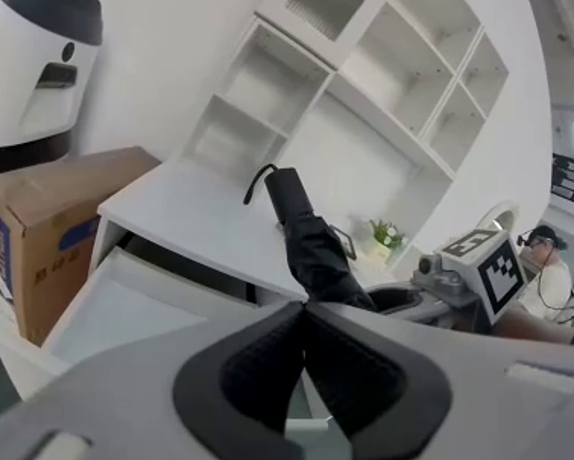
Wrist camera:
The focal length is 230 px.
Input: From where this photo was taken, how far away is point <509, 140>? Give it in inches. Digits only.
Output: 43.8
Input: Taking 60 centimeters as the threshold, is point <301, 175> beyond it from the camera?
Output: yes
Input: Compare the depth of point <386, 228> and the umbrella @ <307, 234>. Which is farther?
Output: point <386, 228>
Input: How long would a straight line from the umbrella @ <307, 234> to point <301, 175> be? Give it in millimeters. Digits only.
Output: 838
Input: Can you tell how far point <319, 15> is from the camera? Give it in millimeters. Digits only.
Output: 531
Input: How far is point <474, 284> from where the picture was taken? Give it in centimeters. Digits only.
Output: 16.7
